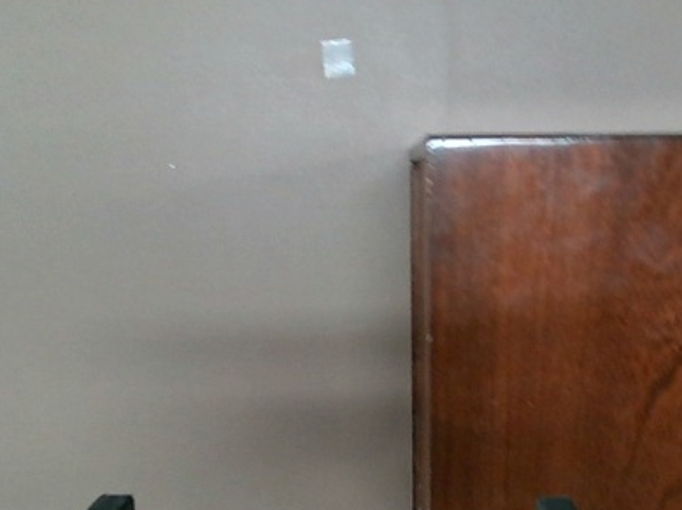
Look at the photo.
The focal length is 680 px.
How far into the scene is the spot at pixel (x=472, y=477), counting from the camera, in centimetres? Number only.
38.9
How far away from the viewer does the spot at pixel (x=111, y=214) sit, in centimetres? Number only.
59.1
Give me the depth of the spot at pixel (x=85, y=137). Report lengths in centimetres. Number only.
58.5
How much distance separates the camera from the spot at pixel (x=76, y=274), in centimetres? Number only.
59.8
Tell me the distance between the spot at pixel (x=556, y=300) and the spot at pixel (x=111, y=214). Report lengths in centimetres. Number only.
38.8
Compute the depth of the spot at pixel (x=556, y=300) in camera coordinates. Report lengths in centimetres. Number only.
37.6
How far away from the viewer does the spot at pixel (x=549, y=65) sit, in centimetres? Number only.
56.4
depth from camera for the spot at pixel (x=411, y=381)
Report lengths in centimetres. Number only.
59.7
